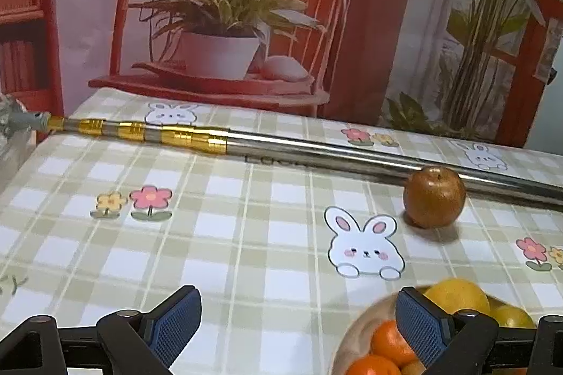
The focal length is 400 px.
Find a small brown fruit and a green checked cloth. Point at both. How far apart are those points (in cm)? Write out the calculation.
Small brown fruit: at (436, 192), depth ≈ 36.7 cm
Green checked cloth: at (97, 229), depth ≈ 32.4 cm
Gap across the image ≈ 31.2 cm
Depth gap = 36.7 - 32.4 = 4.3 cm
Distance = sqrt(gap across the image^2 + depth gap^2) = sqrt(31.2^2 + 4.3^2) = 31.5 cm
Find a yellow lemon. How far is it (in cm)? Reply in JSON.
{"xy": [451, 294], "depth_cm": 25.2}
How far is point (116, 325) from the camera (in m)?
0.090
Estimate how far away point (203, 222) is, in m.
0.356
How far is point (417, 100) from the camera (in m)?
0.778
